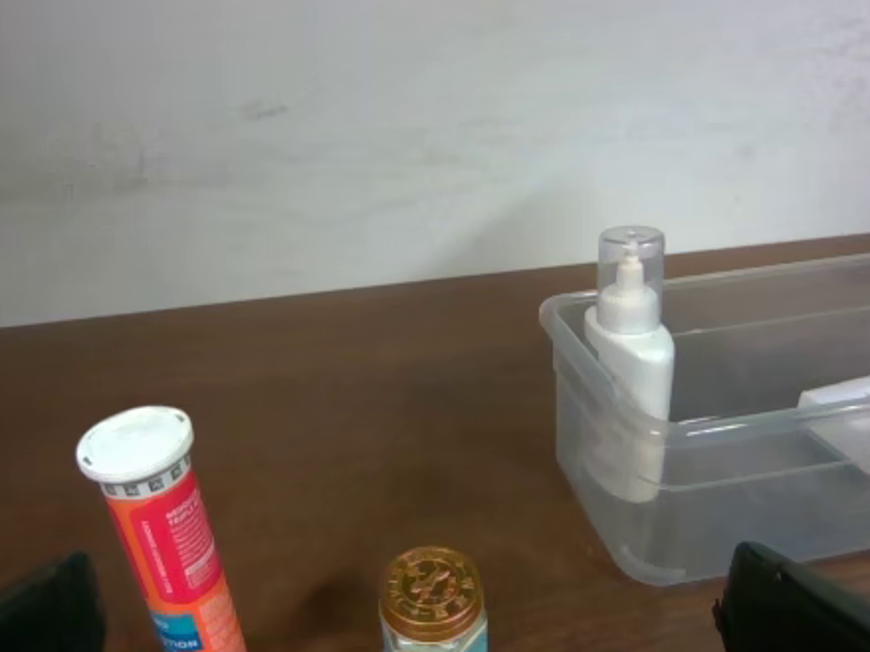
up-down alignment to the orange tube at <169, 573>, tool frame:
down: 8 cm
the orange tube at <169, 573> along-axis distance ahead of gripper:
9 cm
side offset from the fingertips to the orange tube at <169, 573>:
left: 8 cm
